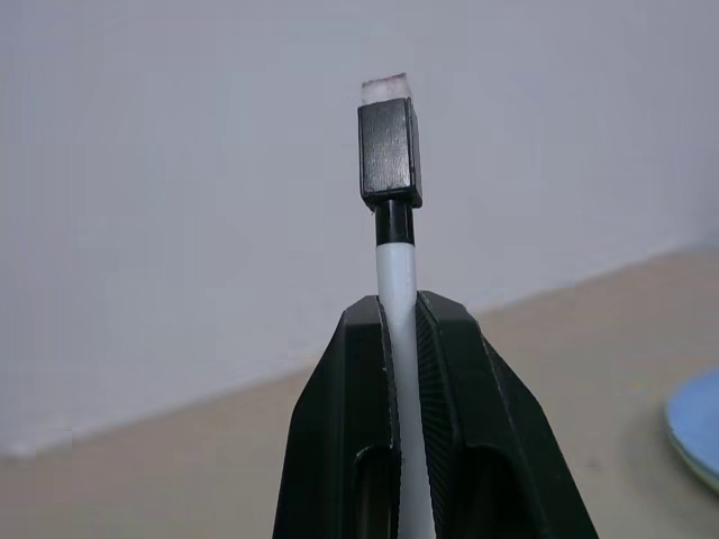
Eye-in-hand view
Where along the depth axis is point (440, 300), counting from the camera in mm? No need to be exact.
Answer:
89 mm
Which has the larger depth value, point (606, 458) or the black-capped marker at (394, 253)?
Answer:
point (606, 458)
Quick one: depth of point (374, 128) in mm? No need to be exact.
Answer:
109 mm
